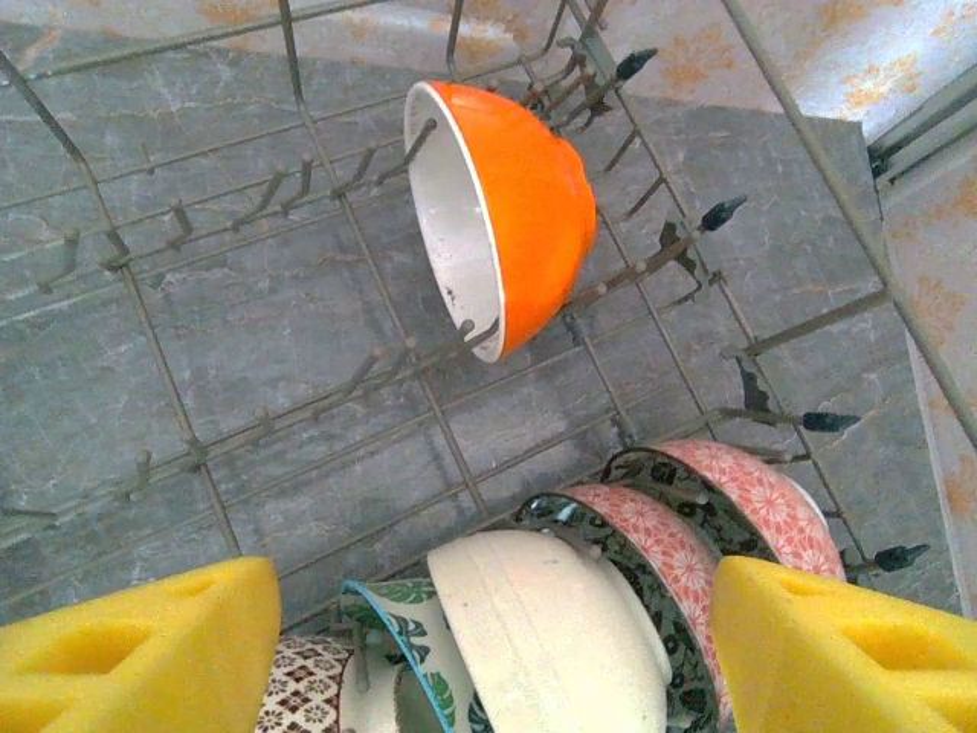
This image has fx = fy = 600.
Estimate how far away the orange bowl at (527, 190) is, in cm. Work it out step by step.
Real size ≈ 9.9 cm
Opposite edges: (434, 81), (556, 315)
Size in pixels = sqrt((556 - 434)^2 + (315 - 81)^2) = 264 px
Distance from the camera = focal length * real size / size in pixels = 600 * 9.9 / 264 = 22.5 cm
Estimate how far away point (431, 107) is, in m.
0.234
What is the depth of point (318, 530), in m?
0.305
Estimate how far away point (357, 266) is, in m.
0.344
